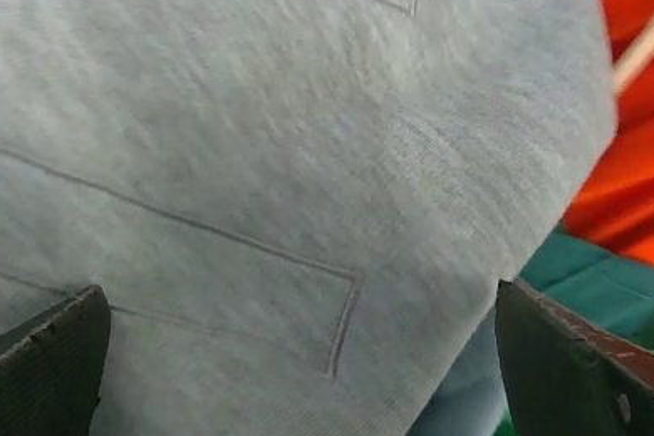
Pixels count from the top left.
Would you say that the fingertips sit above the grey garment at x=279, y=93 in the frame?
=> No.
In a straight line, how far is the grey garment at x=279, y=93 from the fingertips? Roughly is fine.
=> 0.05 m, roughly.
